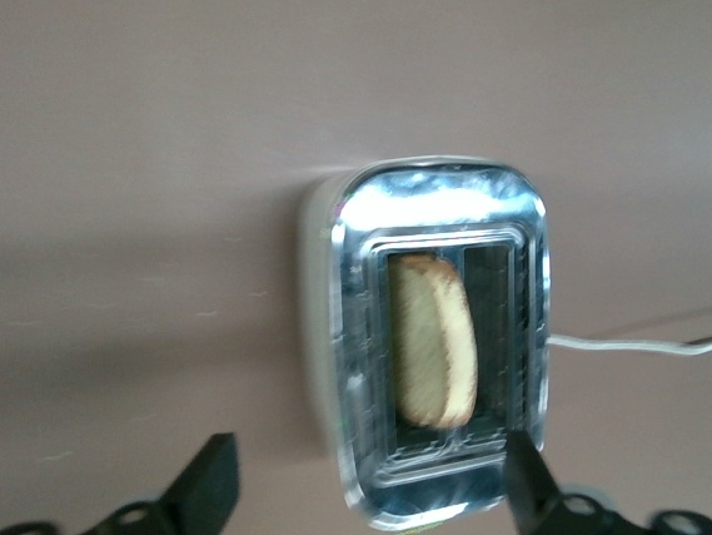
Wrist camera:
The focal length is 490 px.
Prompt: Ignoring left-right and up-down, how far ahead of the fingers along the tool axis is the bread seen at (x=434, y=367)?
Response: roughly 0.120 meters

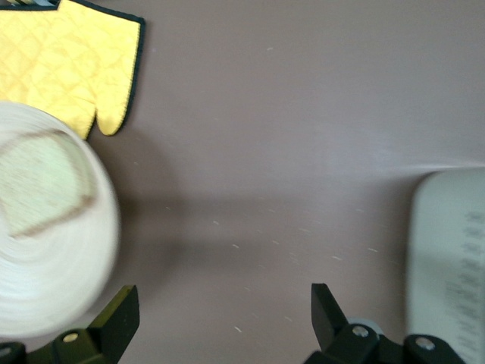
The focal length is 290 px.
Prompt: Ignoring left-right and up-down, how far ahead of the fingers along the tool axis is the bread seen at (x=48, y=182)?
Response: roughly 0.276 meters

